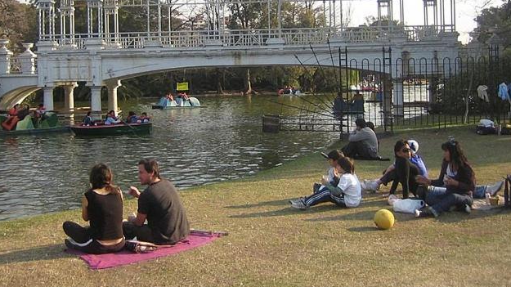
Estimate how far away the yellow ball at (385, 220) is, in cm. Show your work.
Opposite edges: (373, 219), (394, 219)
Actual size ≈ 29.6 cm
Size in pixels = 394 - 373 = 21 px
Focal length ≈ 660 px
Depth = focal length * actual size / size in pixels = 660 * 29.6 / 21 = 930.3 cm
